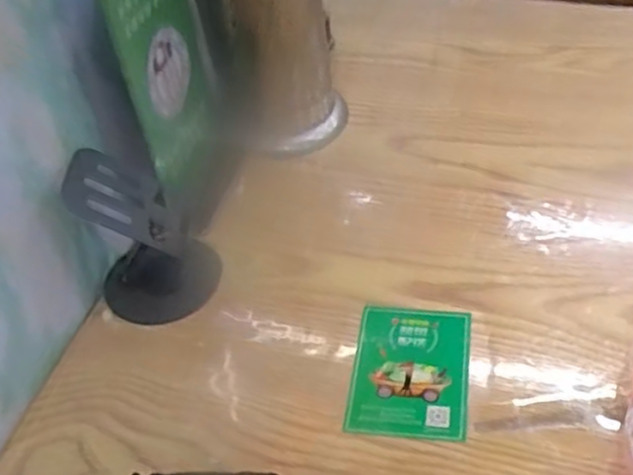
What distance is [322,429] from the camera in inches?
16.41

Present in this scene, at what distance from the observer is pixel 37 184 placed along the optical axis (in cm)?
45.5

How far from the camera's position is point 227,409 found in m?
0.427

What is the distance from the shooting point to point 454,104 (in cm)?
64.9

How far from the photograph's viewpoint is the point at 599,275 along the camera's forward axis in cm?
48.3

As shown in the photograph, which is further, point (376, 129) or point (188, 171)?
point (376, 129)

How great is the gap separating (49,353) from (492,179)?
0.355m

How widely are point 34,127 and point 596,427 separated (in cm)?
38.7

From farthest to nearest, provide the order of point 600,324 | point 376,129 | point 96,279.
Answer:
point 376,129, point 96,279, point 600,324

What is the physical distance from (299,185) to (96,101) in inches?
6.26

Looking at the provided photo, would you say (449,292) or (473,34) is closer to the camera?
(449,292)

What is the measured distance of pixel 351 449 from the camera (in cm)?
40.6

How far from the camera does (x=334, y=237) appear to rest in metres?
0.525

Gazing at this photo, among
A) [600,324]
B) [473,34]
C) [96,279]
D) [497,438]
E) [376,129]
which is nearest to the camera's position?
[497,438]

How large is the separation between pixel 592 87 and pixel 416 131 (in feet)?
0.607

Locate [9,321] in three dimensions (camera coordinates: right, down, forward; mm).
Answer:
(-180, 50, 434)

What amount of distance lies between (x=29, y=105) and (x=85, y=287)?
0.128 meters

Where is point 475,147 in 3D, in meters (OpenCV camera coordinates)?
(0.140, -0.079, 0.597)

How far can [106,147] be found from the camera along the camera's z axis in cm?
51.7

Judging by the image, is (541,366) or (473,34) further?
(473,34)

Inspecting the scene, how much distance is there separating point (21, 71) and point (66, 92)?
40mm

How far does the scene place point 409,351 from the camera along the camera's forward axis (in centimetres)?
45.5

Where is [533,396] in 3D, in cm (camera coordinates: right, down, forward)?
(13.7, 10.1, 41.8)
